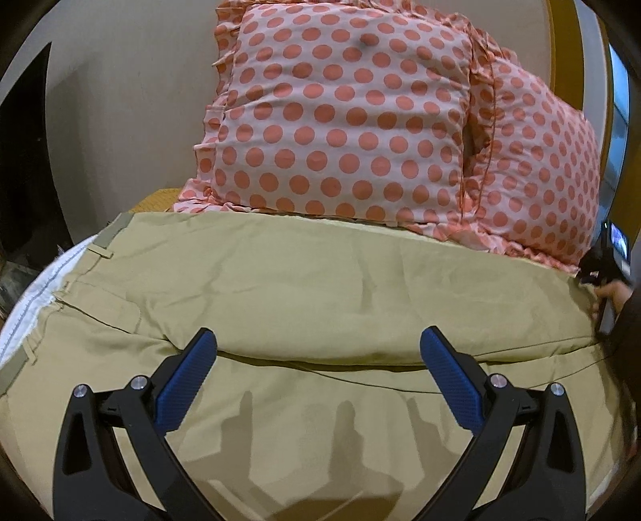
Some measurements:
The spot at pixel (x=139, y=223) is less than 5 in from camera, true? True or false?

False

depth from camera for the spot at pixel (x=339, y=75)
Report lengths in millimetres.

283

